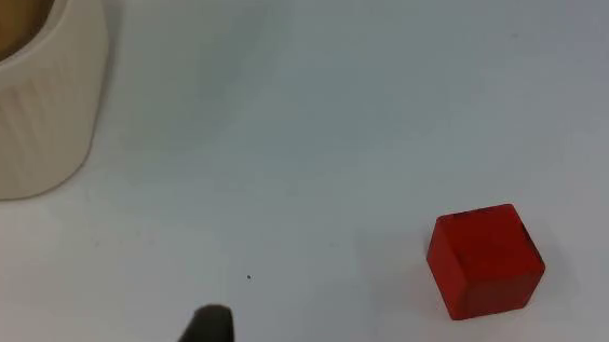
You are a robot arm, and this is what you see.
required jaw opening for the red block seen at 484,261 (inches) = 3
